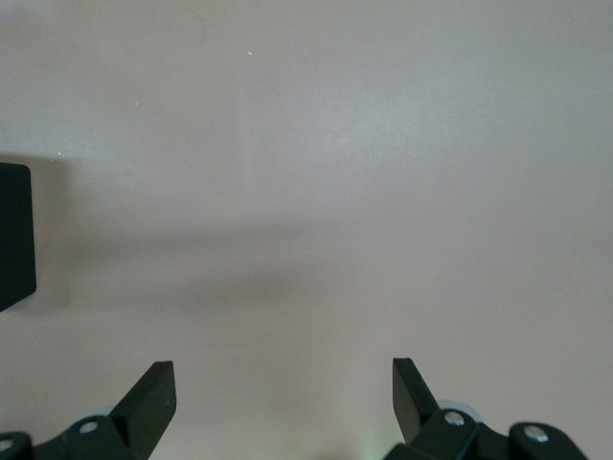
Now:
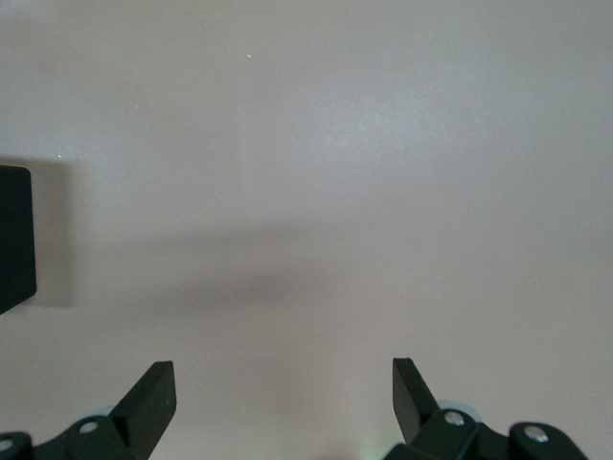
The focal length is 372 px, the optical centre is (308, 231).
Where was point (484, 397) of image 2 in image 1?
[484, 396]
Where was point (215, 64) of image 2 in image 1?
[216, 62]
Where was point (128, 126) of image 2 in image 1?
[128, 123]
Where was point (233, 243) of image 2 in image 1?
[233, 242]
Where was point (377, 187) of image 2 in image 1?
[378, 185]
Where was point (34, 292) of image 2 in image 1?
[33, 290]
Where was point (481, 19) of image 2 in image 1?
[483, 17]
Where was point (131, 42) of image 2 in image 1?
[132, 39]
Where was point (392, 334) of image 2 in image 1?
[392, 334]
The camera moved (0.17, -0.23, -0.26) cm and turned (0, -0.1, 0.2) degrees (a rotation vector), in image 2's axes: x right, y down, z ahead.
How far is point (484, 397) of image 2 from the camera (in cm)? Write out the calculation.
Same point in image 1: (484, 396)
Lens distortion: small
With the camera's turn undone = (484, 396) rotated by (0, 0.1, -0.2) degrees = (485, 396)
Shift in x = 485 − 484 = 1 px, too small to triangulate
Depth by eye ≈ 66.5 cm
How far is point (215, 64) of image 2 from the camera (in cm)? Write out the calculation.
Same point in image 1: (216, 62)
Lens distortion: small
With the camera's turn undone = (216, 62) rotated by (0, 0.1, -0.2) degrees = (216, 62)
Shift in y = 62 − 64 = -2 px, too small to triangulate
Depth by eye ≈ 58.3 cm
